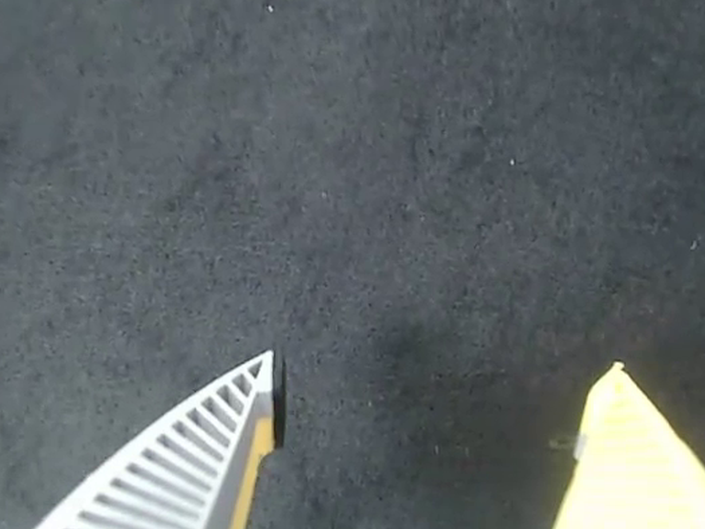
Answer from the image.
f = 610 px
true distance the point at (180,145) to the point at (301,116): 1.3 in
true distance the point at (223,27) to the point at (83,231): 2.6 in
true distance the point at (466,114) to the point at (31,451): 5.6 in
